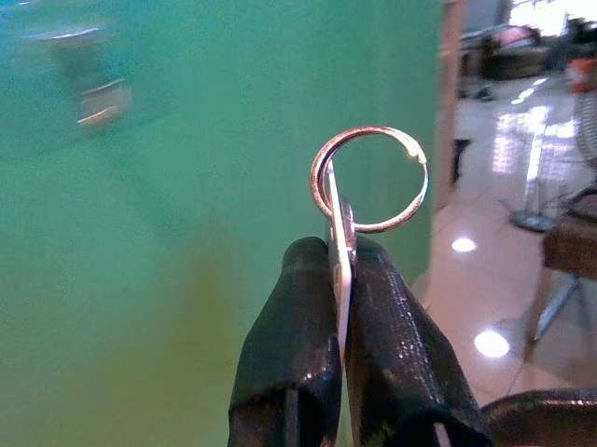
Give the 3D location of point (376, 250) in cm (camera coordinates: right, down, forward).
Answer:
(1.6, 0.6, 7.9)

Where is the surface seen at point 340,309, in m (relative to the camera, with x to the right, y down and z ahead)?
(0.007, 0.015, 0.068)

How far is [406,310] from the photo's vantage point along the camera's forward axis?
0.212ft

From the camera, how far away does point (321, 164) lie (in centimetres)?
9.4

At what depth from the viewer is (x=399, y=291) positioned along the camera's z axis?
0.224 ft

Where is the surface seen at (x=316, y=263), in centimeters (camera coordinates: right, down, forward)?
(0.3, 0.8, 7.7)

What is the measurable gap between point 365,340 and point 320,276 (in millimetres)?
16

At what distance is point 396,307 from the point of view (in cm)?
6.5

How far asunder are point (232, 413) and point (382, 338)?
0.027m

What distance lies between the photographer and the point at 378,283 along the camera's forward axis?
0.069m

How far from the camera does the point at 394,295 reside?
0.067 meters

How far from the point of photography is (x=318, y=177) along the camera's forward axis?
0.093 m

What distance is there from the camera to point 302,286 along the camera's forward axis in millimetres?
70

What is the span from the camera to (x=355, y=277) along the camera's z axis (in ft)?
0.236
